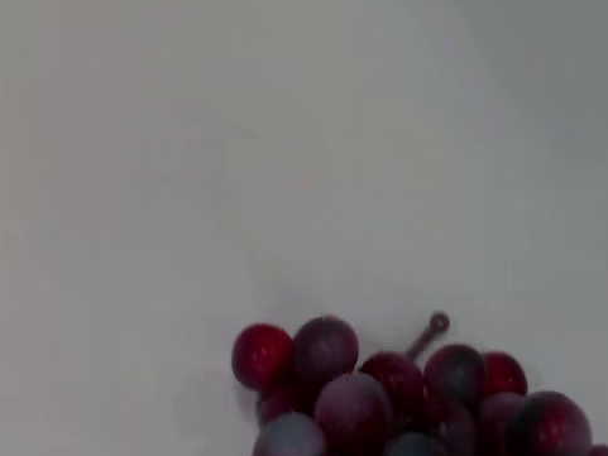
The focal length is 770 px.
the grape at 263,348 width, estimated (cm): 1.7
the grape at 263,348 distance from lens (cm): 21.6
